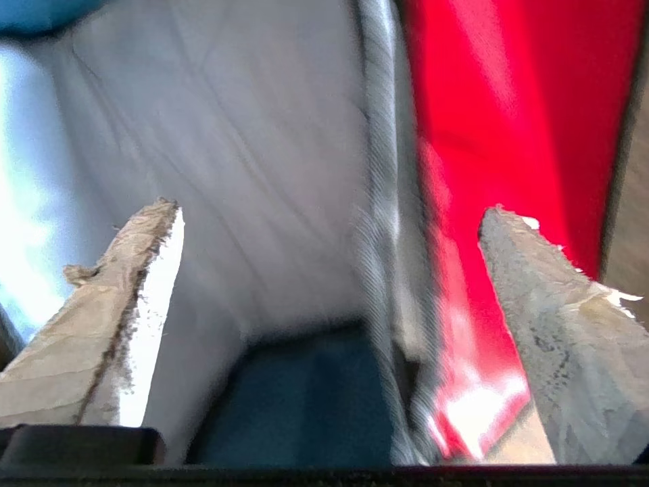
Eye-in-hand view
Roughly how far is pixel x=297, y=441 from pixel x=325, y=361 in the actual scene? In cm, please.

7.2 cm

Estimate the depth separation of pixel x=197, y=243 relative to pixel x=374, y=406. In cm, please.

8.1 cm

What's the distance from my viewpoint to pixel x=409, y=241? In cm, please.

17.5 cm

